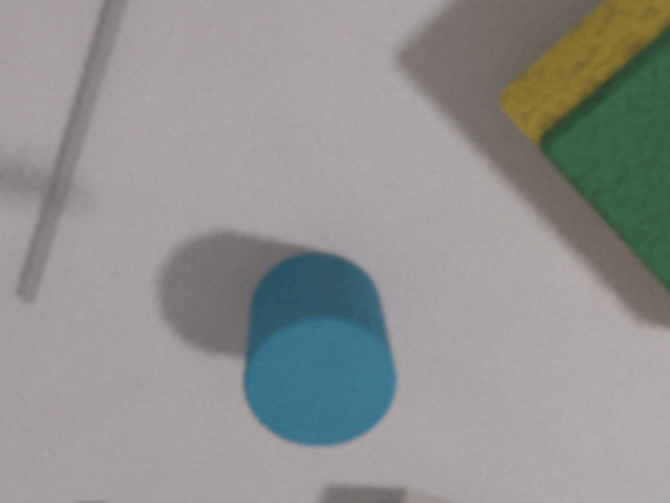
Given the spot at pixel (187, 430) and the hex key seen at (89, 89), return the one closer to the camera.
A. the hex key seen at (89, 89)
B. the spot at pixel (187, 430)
A

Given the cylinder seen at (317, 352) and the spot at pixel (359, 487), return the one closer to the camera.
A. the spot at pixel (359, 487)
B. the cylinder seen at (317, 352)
B

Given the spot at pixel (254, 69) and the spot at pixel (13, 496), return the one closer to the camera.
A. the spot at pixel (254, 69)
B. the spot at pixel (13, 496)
A

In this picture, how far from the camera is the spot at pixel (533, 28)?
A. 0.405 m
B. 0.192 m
B

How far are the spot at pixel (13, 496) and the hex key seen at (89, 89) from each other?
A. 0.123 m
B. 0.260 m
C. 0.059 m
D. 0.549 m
A

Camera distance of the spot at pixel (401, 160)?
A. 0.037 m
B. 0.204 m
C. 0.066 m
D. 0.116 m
B

